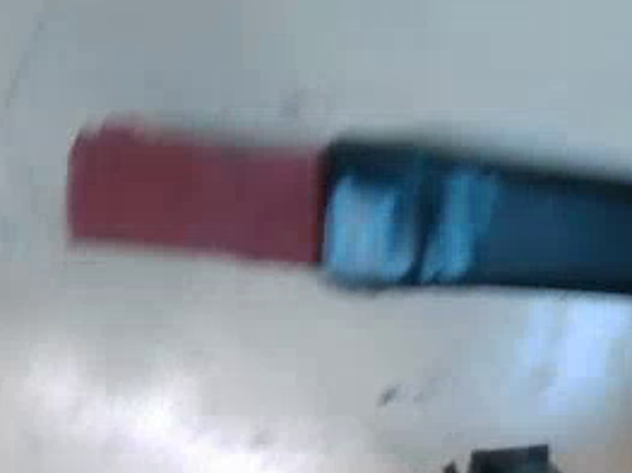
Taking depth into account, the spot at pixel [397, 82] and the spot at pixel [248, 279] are 47 millimetres apart.
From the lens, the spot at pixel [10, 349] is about 294 millimetres away.
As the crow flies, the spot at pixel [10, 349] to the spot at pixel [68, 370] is 13 millimetres.
